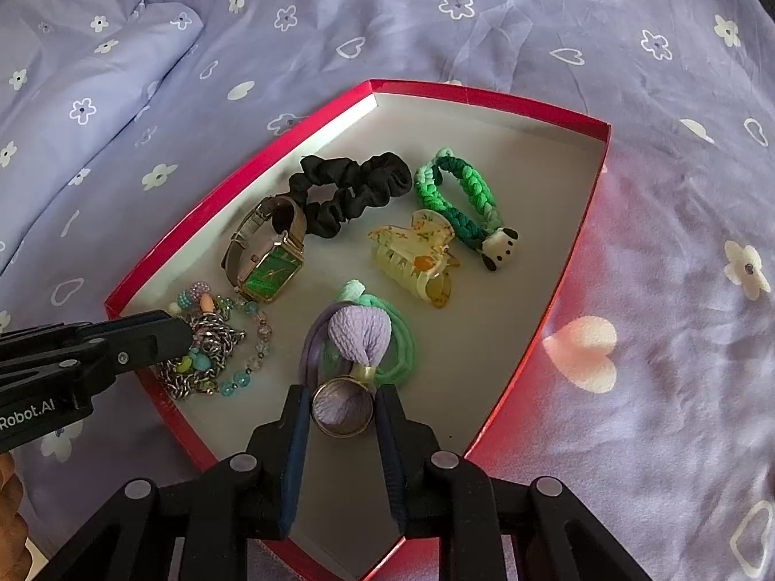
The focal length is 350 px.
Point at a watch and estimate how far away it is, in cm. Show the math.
Position in the image: (259, 272)
Edge pixels: (234, 287), (300, 209)
Size in the image = sqrt((300 - 234)**2 + (287 - 209)**2) = 102 px
Physical size ~ 5.5 cm
Distance from the camera = focal length * physical size / size in the image = 350 * 5.5 / 102 = 18.9 cm
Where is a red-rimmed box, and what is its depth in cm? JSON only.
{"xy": [538, 156], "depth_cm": 19.1}
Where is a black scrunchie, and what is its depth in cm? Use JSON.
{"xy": [370, 184], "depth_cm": 18.6}
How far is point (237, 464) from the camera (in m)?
0.076
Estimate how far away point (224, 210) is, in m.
0.232
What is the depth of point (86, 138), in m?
0.394
